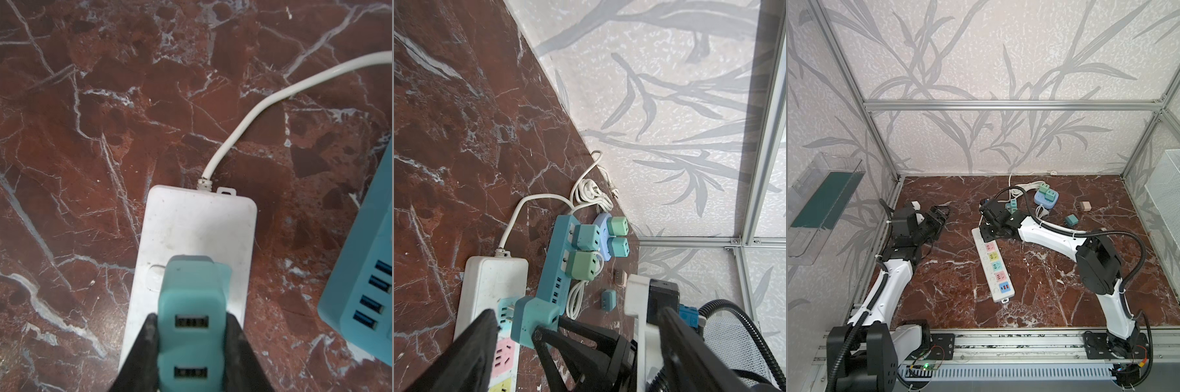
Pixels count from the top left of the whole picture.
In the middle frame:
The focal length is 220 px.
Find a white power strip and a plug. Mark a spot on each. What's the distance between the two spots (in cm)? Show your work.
White power strip: pixel (486, 285), depth ≈ 24.7 cm
Plug: pixel (535, 318), depth ≈ 23.2 cm
Offset in the image plane ≈ 6.4 cm
Depth offset = 24.7 - 23.2 = 1.5 cm
Total distance = √(offset in the image plane² + depth offset²) = √(6.4² + 1.5²) = 6.6 cm
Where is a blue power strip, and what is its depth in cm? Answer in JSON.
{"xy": [557, 271], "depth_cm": 36.5}
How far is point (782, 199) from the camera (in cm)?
62.9
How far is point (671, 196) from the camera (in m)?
0.729
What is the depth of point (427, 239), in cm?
22.6
